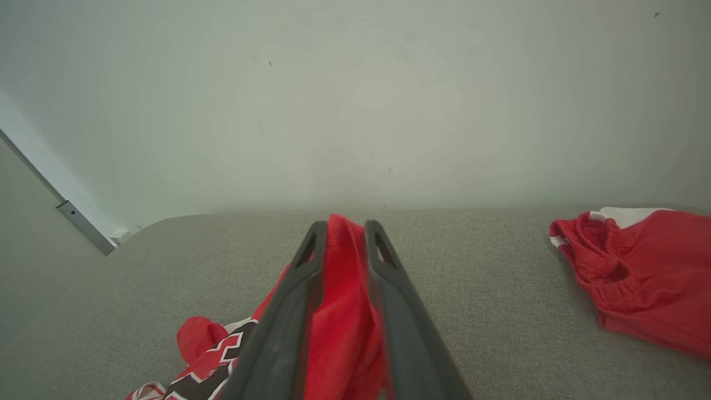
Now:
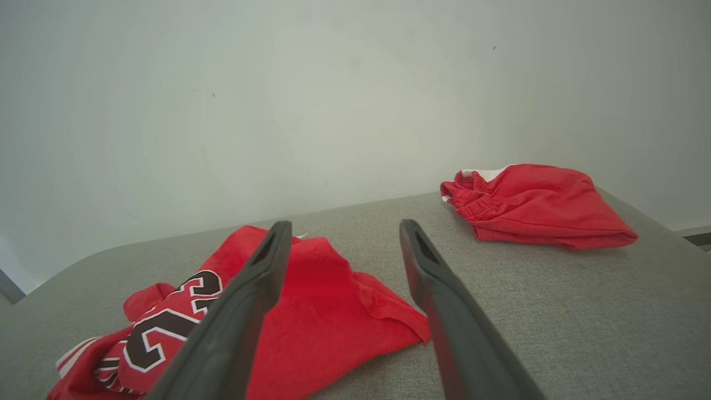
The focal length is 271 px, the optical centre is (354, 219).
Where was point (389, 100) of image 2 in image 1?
[486, 80]
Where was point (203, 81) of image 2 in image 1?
[258, 47]
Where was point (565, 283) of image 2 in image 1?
out of view
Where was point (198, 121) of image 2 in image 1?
[252, 93]
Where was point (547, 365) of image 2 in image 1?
out of view
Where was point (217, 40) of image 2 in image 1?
out of view
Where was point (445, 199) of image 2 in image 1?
[556, 242]
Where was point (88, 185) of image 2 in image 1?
[149, 152]
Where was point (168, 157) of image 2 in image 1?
[222, 130]
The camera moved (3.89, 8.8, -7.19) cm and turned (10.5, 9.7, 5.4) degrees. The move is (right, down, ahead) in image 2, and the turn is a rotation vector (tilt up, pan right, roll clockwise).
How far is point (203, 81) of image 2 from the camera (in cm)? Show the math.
Match in image 1: (258, 47)
Lens distortion: small
Corrected for the turn = (258, 47) rotated by (-10.5, -9.7, -5.4) degrees = (201, 111)
Shift in y = 111 − 81 = 30 px
Pixels from centre = 111 − 219 = -108 px
Depth = (focal length × move down − pixels from centre × move ahead) ÷ shift = (271 × 8.8 − (-108) × (-7.19)) ÷ 30 = (2384.8 − 776.52) ÷ 30 = 1608.28 ÷ 30 = 53.6 cm
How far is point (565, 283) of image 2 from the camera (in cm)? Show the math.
Match in image 1: out of view, so can't triangulate
Depth by eye ≈ 23.1 cm
